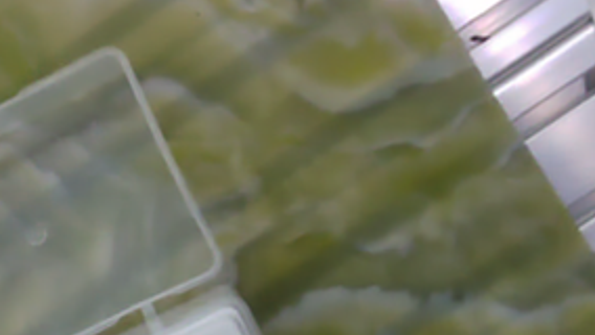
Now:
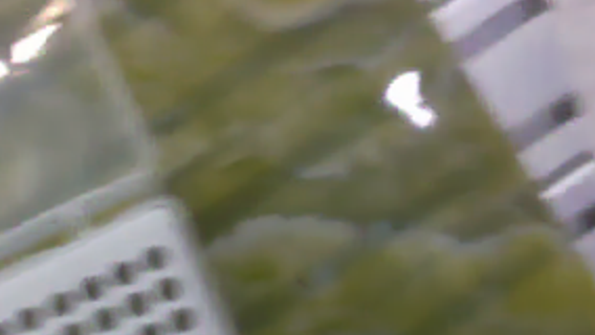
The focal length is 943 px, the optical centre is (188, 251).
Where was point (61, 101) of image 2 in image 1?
[135, 183]
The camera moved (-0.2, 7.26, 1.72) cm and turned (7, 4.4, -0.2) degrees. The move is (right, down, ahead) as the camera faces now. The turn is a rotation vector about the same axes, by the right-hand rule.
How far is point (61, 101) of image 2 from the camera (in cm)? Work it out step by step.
Match in image 1: (135, 183)
Lens distortion: small
With the camera's turn undone = (135, 183) rotated by (-7, -4.4, 0.2) degrees = (62, 298)
Disparity in y = 298 − 101 = 197 px
Pixels from centre = 298 − 251 = 47 px
Depth = (focal length × move down − pixels from centre × move ahead) ÷ disparity = (943 × 7.26 − 47 × 1.72) ÷ 197 = (6846.18 − 80.84) ÷ 197 = 6765.34 ÷ 197 = 34.3 cm
